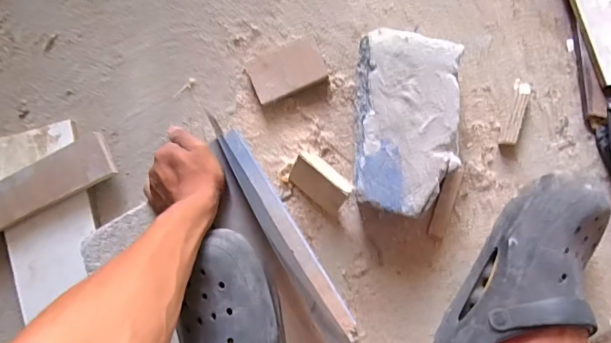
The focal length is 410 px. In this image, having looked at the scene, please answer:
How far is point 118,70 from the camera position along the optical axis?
1.969 feet

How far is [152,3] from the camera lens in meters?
0.595

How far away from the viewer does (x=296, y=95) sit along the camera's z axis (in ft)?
1.835

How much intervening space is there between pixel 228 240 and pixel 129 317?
0.567 ft

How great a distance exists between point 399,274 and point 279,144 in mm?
236

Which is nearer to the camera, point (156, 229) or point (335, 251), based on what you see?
point (156, 229)

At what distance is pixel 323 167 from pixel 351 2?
0.232 meters

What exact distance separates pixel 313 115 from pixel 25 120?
43.0cm

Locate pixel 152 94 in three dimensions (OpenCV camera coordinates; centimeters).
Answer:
(-21.9, -11.0, 59.4)

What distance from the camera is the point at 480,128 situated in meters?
0.533

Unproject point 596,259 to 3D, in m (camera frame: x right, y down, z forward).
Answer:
(0.367, 0.111, 0.523)

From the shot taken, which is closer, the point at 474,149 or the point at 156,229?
the point at 156,229

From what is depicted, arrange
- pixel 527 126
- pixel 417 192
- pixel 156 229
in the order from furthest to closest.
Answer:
pixel 527 126
pixel 417 192
pixel 156 229

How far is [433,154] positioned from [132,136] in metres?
0.414

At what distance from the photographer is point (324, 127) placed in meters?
0.559

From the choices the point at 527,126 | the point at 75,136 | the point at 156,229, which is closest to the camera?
the point at 156,229

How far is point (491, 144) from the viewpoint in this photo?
1.749 ft

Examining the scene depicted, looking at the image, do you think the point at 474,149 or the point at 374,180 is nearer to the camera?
the point at 374,180

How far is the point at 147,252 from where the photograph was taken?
33.2cm

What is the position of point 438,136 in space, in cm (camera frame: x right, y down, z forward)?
(15.1, -3.9, 47.1)

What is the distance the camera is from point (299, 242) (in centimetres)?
46.9

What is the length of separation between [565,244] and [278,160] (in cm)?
34.6

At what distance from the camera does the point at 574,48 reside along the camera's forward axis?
1.701 ft
